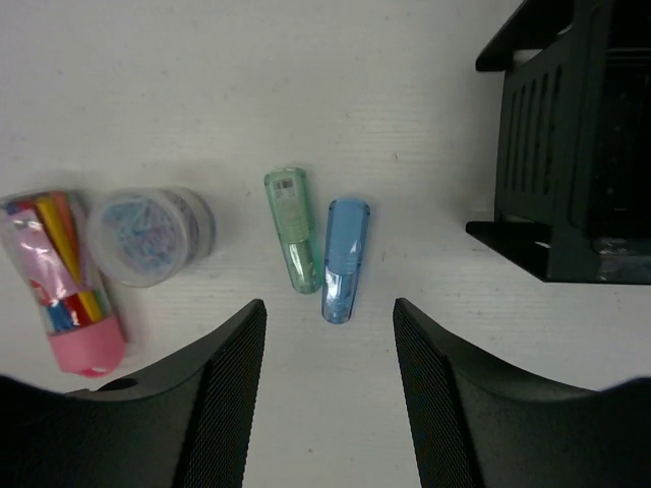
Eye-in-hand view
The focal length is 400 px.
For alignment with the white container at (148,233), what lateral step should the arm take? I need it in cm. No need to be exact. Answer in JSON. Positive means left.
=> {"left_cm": 11}
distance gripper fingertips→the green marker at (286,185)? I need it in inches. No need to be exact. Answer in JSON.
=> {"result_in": 5}
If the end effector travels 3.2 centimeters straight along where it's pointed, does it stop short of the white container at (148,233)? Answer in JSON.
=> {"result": true}
